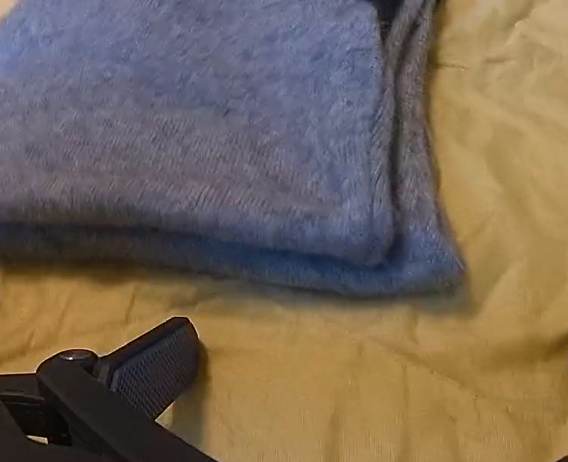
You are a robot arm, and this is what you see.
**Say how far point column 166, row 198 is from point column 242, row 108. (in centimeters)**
4.9 centimeters

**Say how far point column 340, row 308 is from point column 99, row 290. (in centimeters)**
7.4 centimeters

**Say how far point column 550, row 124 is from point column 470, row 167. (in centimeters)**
4.3 centimeters

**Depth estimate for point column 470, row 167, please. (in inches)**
It's 7.1 inches away.

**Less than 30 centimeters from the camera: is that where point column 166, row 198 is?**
Yep.

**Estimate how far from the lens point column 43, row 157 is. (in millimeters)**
Around 178 millimeters.

